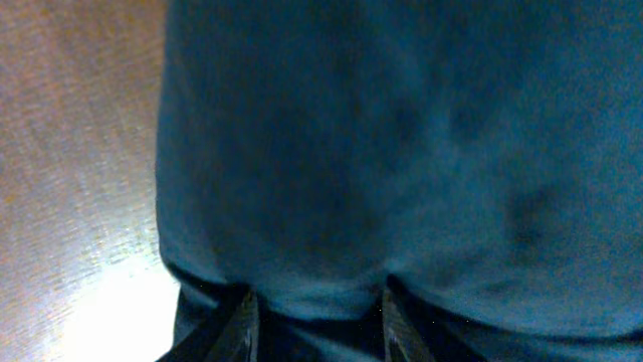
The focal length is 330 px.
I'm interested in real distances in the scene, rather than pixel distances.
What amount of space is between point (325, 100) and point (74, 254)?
8.7 centimetres

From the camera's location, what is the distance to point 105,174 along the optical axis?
3.43 inches

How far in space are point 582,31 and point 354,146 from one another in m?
0.05

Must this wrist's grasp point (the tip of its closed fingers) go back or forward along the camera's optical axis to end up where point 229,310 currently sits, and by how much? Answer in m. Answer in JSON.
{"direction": "back", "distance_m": 0.022}

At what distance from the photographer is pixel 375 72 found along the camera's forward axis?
7.3cm

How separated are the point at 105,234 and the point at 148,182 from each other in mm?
22

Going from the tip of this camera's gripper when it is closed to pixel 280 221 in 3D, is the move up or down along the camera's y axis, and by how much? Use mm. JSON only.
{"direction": "up", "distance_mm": 24}

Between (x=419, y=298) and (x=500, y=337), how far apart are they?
3.5 centimetres

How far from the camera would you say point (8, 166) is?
0.267ft

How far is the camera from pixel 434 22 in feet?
0.23

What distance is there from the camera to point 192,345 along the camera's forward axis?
60mm

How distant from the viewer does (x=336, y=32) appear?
0.07 meters

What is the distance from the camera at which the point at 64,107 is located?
78 mm

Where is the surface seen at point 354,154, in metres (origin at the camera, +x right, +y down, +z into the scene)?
(0.007, -0.006, 0.078)

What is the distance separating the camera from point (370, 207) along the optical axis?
82 millimetres

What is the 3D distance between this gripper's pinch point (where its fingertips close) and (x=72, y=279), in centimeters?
7.6

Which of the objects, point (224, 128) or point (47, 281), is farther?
point (47, 281)

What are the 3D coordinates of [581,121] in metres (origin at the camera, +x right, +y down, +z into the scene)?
(0.062, -0.014, 0.077)

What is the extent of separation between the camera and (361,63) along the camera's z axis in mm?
72

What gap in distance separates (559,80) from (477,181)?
2.8 cm

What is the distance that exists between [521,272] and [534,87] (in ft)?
0.16

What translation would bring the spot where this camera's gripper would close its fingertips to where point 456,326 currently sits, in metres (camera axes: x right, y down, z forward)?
(0.042, 0.011, 0.004)

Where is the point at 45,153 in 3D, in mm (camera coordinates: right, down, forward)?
(-70, -7, 82)
